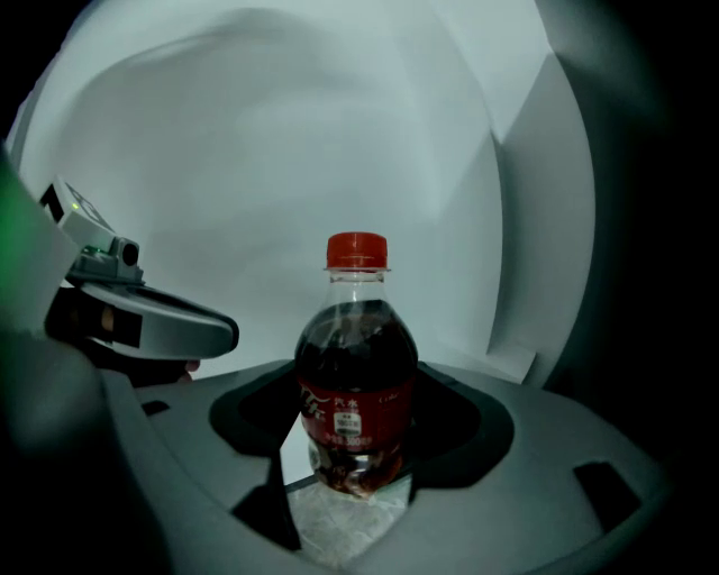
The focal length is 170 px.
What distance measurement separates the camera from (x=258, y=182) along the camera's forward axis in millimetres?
188

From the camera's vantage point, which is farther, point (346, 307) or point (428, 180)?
point (428, 180)

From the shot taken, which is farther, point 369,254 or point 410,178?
point 410,178

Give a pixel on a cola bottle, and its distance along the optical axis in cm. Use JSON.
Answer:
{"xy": [356, 372], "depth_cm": 5.4}

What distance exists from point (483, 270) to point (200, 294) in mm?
474

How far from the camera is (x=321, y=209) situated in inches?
9.42

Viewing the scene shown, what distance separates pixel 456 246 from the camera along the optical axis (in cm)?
32.5

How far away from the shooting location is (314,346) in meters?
0.066

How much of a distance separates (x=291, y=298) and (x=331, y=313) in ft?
0.655

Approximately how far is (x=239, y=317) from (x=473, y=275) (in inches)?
16.69

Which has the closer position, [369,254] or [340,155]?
[369,254]

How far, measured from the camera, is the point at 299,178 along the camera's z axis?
212 millimetres

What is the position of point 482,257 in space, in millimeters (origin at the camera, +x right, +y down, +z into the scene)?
(239, -50, 286)

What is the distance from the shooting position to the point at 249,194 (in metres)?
0.186

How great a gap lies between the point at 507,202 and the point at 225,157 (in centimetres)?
45.2

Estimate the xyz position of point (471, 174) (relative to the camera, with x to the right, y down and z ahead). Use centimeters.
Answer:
(20.5, -19.9, 24.6)

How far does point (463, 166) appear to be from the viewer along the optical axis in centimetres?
25.1

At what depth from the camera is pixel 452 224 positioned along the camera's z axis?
12.49 inches
